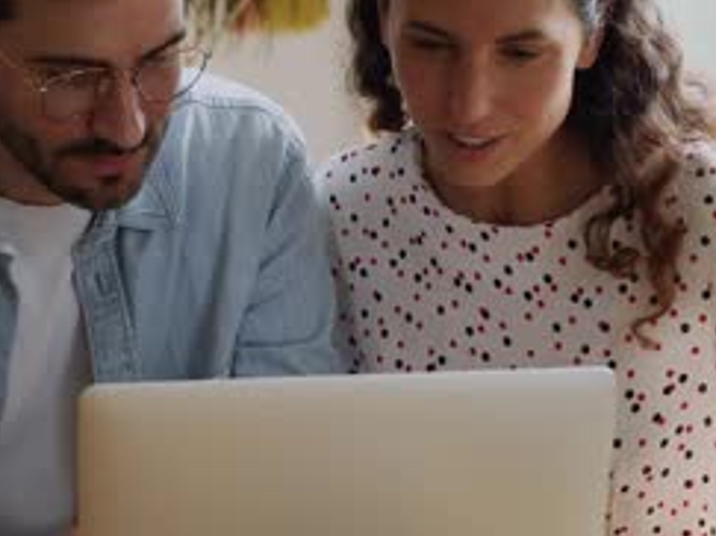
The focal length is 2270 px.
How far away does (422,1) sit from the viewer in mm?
1790

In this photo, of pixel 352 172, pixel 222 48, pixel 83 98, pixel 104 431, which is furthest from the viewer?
pixel 222 48

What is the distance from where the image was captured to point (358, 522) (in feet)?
4.57

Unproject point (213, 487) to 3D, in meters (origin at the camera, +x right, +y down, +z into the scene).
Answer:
(-0.09, 0.13, 1.37)

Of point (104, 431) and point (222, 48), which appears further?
point (222, 48)

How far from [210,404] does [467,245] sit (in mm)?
646

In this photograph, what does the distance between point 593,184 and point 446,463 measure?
1.99 ft

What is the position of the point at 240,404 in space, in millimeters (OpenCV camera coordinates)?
(-71, 82, 1359)

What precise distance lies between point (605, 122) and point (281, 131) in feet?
0.90

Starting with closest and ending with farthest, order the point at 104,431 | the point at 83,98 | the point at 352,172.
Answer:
the point at 104,431
the point at 83,98
the point at 352,172

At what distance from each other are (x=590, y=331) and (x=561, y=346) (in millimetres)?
28

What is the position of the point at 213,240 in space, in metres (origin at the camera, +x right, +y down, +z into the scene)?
(-0.12, -0.02, 1.89)

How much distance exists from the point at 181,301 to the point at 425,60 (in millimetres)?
292

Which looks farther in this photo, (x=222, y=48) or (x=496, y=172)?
(x=222, y=48)

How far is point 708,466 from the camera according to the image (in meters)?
1.97

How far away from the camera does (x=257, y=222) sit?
1896 millimetres

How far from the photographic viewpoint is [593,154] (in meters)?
1.94

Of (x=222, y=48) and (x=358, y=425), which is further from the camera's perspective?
(x=222, y=48)

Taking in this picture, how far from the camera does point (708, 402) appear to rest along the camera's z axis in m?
1.94

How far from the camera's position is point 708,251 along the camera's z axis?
6.08ft

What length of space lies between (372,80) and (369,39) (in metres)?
0.04

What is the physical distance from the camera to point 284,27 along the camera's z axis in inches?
158

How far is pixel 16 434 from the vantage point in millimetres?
1857
